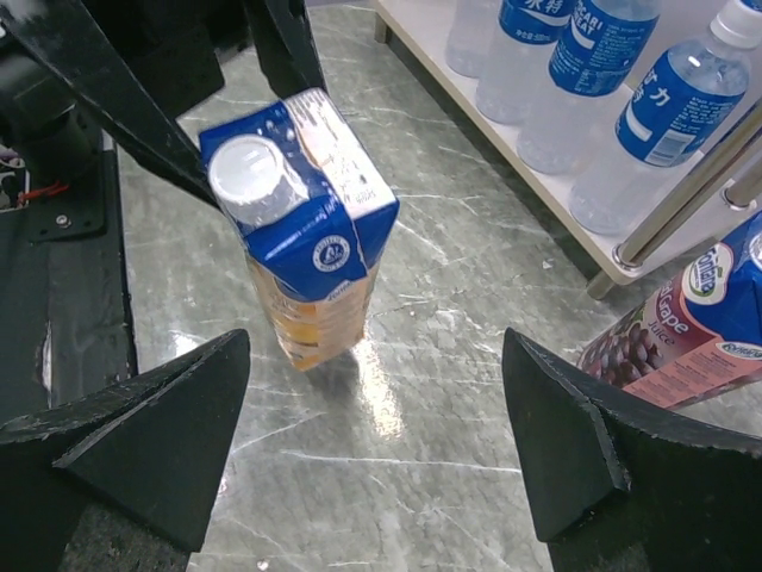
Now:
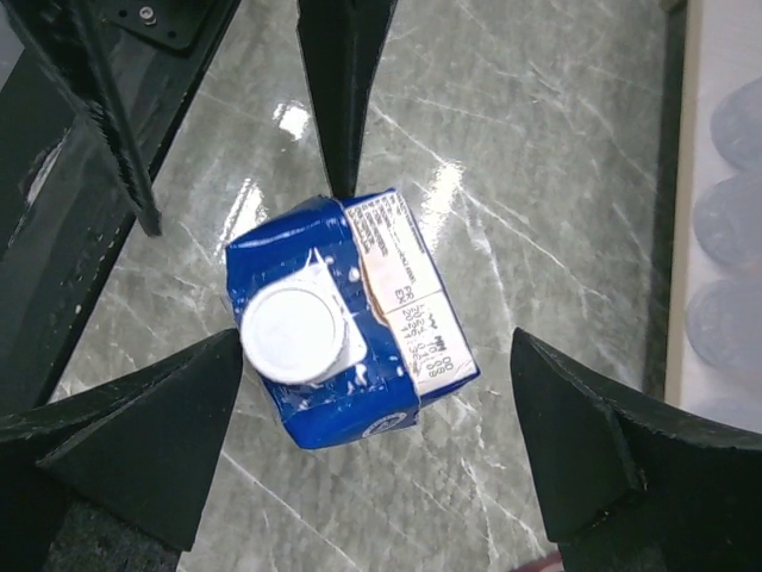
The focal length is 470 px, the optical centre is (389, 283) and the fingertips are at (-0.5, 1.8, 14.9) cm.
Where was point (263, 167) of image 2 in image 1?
[205, 262]
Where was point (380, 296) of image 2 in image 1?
[313, 150]
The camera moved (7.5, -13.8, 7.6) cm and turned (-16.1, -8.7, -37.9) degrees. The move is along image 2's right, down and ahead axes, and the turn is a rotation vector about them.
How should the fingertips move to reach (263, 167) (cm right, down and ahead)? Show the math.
Match in image 1: (205, 262)
Lens distortion: small
With the camera's turn undone = (205, 262) rotated by (16.1, 8.7, 37.9) degrees = (364, 44)
Parallax in y = 44 - 167 = -123 px
Pixels from centre = 44 - 283 = -239 px
Depth = (focal length × move down - pixels from centre × move ahead) / parallax = (470 × (-13.8) - (-239) × 7.6) / (-123) = (-6486 - (-1816.4)) / (-123) = -4669.6 / (-123) = 38.0 cm
Right of the camera = (x - centre x) × depth / focal length = (263 - 389) × 38.0 / 470 = -10.2 cm
Down from the camera = (y - centre y) × depth / focal length = (167 - 283) × 38.0 / 470 = -9.4 cm
Offset = (right, down, depth) - fingertips = (-10.2, -9.4, 38.0) - (-0.5, 1.8, 14.9) = (-9.7, -11.2, 23.1) cm
Would closing now pinch that exact spot? no
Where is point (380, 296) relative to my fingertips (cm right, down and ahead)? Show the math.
Match in image 1: (313, 150)
Lens distortion: small
With the camera's turn undone = (313, 150) rotated by (16.1, 8.7, 37.9) degrees = (532, 2)
Parallax in y = 2 - 296 = -294 px
Pixels from centre = 2 - 283 = -281 px
Depth = (focal length × move down - pixels from centre × move ahead) / parallax = (470 × (-13.8) - (-281) × 7.6) / (-294) = (-6486 - (-2135.6)) / (-294) = -4350.4 / (-294) = 14.8 cm
Right of the camera = (x - centre x) × depth / focal length = (380 - 389) × 14.8 / 470 = -0.3 cm
Down from the camera = (y - centre y) × depth / focal length = (296 - 283) × 14.8 / 470 = 0.4 cm
Offset = (right, down, depth) - fingertips = (-0.3, 0.4, 14.8) - (-0.5, 1.8, 14.9) = (0.2, -1.4, -0.1) cm
Would closing now pinch that exact spot? maybe
